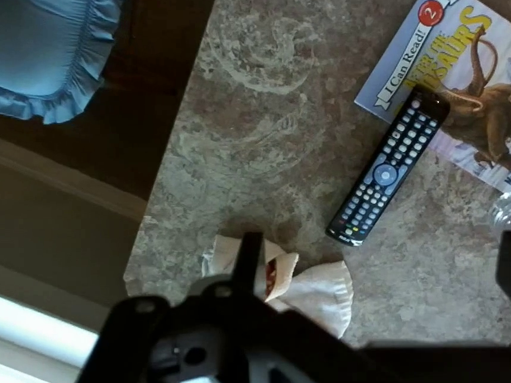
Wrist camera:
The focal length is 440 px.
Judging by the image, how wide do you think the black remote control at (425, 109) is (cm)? 4.6 cm.
